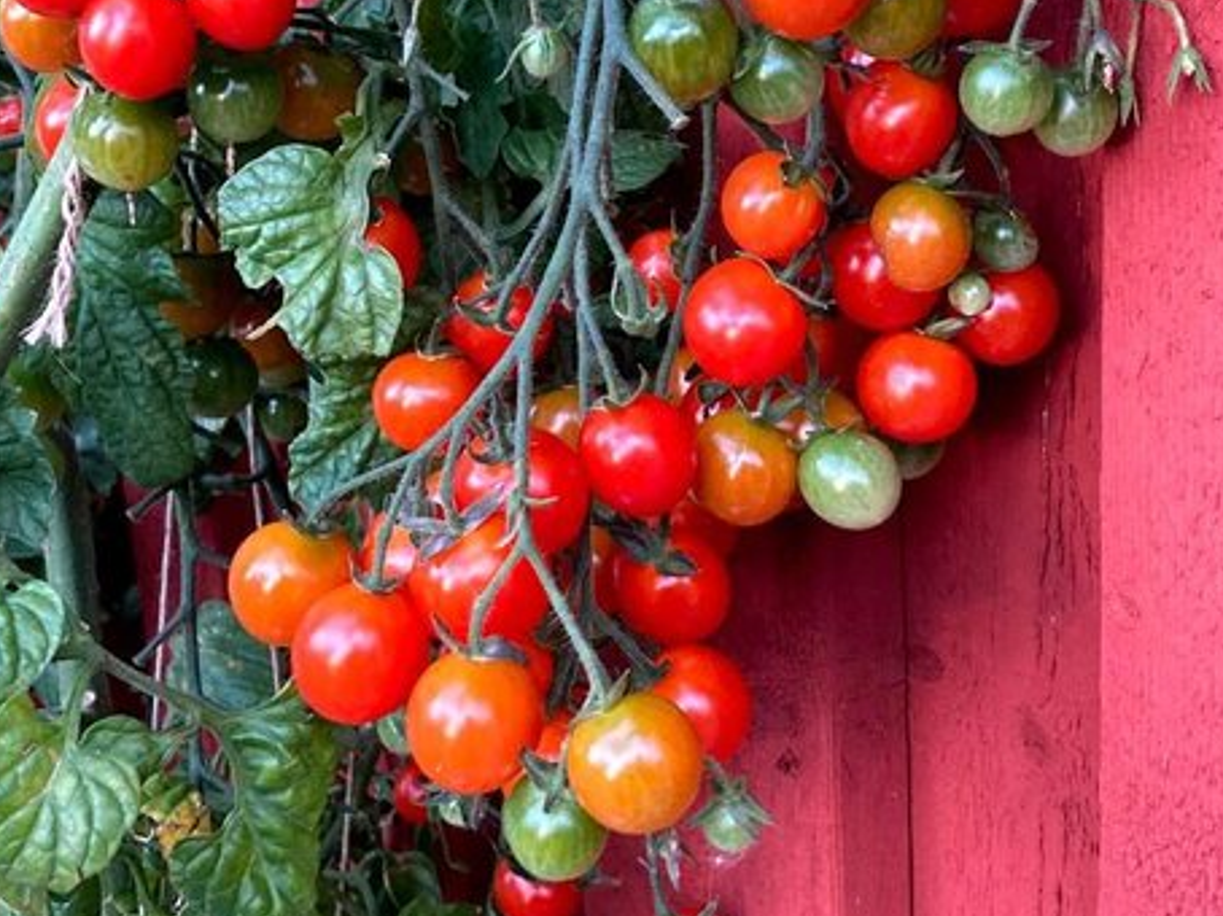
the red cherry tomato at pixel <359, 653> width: 1.0 in
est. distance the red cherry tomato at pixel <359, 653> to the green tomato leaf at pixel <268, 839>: 2.4 in
